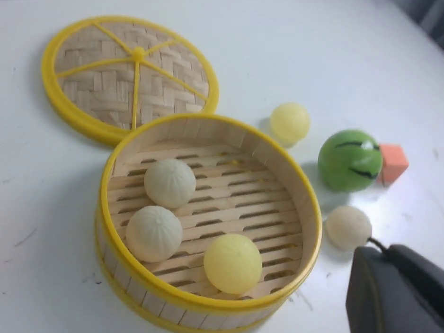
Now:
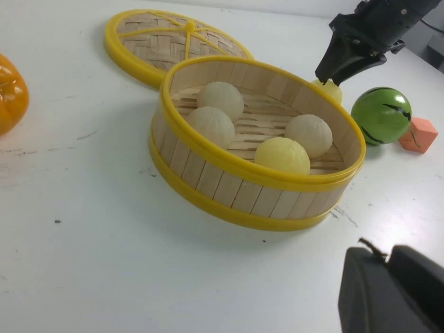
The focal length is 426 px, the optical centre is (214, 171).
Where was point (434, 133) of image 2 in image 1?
[405, 165]
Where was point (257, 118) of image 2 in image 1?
[213, 183]
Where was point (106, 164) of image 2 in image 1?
[47, 276]
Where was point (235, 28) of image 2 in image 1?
[198, 18]
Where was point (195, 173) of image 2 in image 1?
[139, 295]
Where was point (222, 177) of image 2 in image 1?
[166, 305]
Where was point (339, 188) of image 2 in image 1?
[290, 291]
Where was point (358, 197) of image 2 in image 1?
[317, 263]
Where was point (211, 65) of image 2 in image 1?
[160, 127]
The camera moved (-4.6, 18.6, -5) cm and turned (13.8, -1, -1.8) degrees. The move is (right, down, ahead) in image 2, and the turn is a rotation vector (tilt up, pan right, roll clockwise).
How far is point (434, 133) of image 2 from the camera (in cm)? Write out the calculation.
Same point in image 1: (405, 165)
Lens distortion: small
With the camera's turn undone = (405, 165) rotated by (-13.8, 1, 1.8) degrees = (418, 276)
Disparity in y = 276 − 133 = 143 px
Pixels from centre = 276 − 171 = 105 px
Depth = (focal length × move down − pixels from centre × move ahead) ÷ disparity = (426 × 18.6 − 105 × (-5)) ÷ 143 = (7923.6 − (-525)) ÷ 143 = 8448.6 ÷ 143 = 59.1 cm
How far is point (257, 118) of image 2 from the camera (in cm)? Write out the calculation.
Same point in image 1: (213, 183)
Lens distortion: small
With the camera's turn undone = (213, 183) rotated by (-13.8, 1, 1.8) degrees = (219, 289)
Disparity in y = 289 − 118 = 171 px
Pixels from centre = 289 − 171 = 118 px
Depth = (focal length × move down − pixels from centre × move ahead) ÷ disparity = (426 × 18.6 − 118 × (-5)) ÷ 171 = (7923.6 − (-590)) ÷ 171 = 8513.6 ÷ 171 = 49.8 cm
